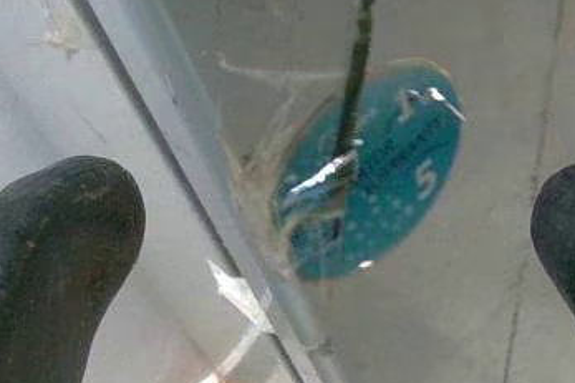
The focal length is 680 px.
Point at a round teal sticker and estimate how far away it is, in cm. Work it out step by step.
Location: (342, 213)
Edges: (290, 258), (446, 76)
Apparent span = sqrt((446 - 290)**2 + (258 - 76)**2) = 240 px
Real span ~ 7.1 cm
Distance from the camera = focal length * real span / apparent span = 680 * 7.1 / 240 = 20.1 cm
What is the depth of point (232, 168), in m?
0.167
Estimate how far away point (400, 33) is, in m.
0.181
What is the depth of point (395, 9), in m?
0.175
